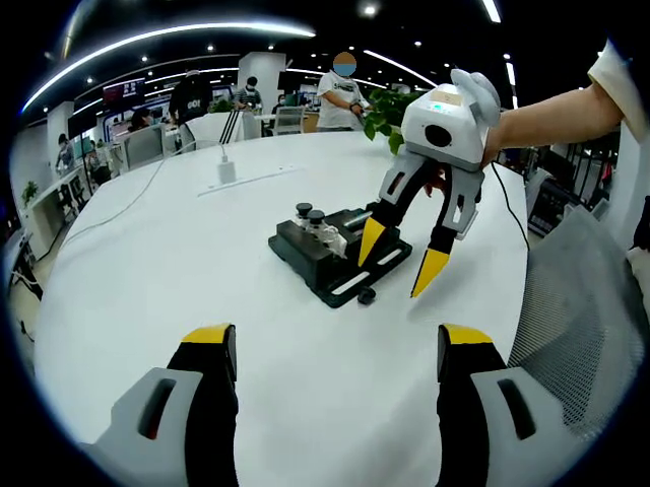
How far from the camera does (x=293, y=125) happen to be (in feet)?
10.012

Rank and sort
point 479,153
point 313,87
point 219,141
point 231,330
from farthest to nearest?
point 313,87 > point 219,141 > point 479,153 > point 231,330

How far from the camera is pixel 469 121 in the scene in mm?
114

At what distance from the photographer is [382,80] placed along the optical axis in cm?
483.7

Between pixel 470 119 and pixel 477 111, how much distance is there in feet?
0.067

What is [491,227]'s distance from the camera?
0.377m

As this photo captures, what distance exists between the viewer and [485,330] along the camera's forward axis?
0.177 meters

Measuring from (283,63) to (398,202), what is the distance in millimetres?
6942

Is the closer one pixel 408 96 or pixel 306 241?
pixel 306 241

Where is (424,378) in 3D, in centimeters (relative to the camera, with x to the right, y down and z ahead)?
(7.7, 11.9, 14.0)

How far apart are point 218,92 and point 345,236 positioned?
6409 millimetres

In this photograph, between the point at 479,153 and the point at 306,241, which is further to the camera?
the point at 306,241

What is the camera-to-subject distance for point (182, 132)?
80.1 centimetres

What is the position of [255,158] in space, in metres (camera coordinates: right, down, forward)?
(-0.258, -0.264, 0.657)

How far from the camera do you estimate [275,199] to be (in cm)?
40.1

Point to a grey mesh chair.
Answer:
(579, 305)

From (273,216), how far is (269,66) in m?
6.696

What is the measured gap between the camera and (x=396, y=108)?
0.667m
